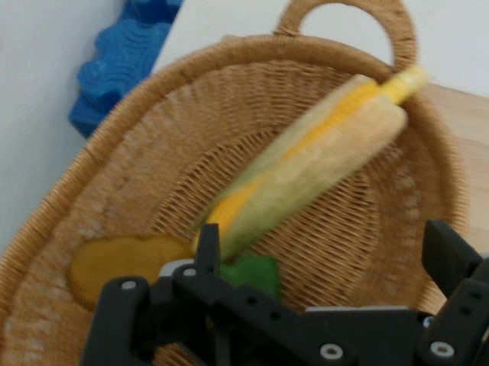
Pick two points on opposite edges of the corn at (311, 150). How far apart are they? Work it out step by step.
True size ~ 5.2 cm
Endpoints: (291, 125), (337, 183)
Size in pixels = sqrt((337 - 291)**2 + (183 - 125)**2) = 74 px
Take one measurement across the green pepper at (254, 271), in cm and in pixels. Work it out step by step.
True size ~ 3.5 cm
Endpoints: (229, 263), (279, 280)
Size in pixels = sqrt((279 - 229)**2 + (280 - 263)**2) = 53 px
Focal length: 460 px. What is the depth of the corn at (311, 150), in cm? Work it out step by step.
Depth = focal length * true size / size in pixels = 460 * 5.2 / 74 = 32.3 cm
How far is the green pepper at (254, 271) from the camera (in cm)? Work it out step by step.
Depth = focal length * true size / size in pixels = 460 * 3.5 / 53 = 30.4 cm
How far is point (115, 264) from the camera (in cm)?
32.3
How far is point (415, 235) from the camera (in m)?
0.334
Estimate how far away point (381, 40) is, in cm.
45.7
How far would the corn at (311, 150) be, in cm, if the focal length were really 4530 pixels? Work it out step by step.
Depth = focal length * true size / size in pixels = 4530 * 5.2 / 74 = 318.3 cm
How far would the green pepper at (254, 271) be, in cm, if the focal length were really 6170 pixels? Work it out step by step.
Depth = focal length * true size / size in pixels = 6170 * 3.5 / 53 = 407.5 cm
